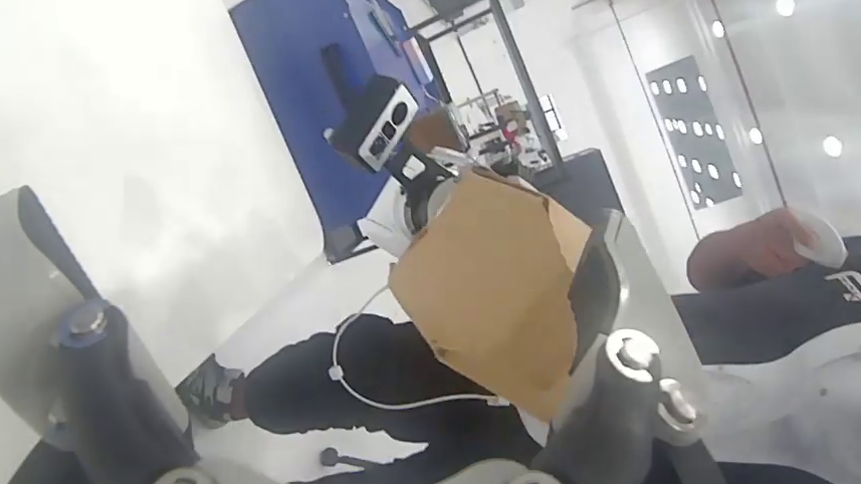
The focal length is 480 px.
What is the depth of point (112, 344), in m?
0.08
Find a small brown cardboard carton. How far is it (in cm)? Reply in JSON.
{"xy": [485, 275], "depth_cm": 20.2}
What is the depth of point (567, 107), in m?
6.91
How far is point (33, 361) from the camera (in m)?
0.08
